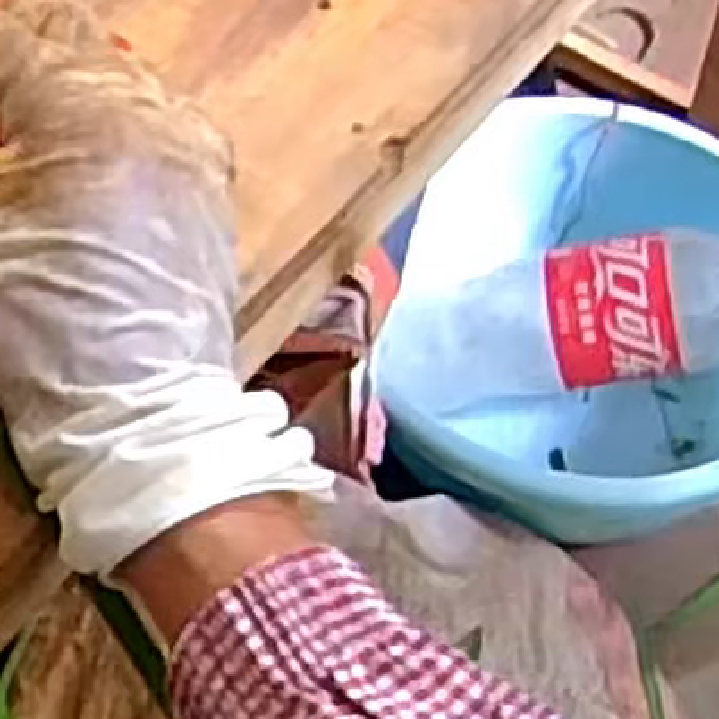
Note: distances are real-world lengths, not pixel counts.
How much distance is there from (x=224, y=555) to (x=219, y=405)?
3.4 centimetres

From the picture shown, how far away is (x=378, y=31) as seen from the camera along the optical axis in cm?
43.2

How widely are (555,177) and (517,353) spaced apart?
0.160m

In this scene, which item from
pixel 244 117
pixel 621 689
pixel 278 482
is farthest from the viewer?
pixel 621 689

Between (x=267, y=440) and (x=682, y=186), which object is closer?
(x=267, y=440)

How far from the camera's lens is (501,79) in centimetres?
44.6

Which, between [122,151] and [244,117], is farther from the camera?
[244,117]

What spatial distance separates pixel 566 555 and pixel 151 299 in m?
0.567

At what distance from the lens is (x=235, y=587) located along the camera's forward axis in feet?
0.919

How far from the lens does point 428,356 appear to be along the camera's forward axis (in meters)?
0.886

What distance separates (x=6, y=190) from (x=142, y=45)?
0.437ft

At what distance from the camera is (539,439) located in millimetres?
919

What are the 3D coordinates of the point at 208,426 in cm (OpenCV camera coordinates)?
(-3.2, 1.4, 29.6)

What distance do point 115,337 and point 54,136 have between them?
0.154ft

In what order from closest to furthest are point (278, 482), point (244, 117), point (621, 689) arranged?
point (278, 482)
point (244, 117)
point (621, 689)

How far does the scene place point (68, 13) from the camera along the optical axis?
0.341m

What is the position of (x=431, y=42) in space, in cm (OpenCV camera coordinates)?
(2.2, -9.6, 42.9)

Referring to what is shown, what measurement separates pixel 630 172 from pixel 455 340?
0.516 feet

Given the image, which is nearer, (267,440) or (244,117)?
(267,440)

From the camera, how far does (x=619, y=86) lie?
3.660ft

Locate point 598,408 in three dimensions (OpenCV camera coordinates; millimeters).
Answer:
(159, 33, 930)

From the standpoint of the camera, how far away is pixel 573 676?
0.800 meters

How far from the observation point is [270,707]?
271 millimetres
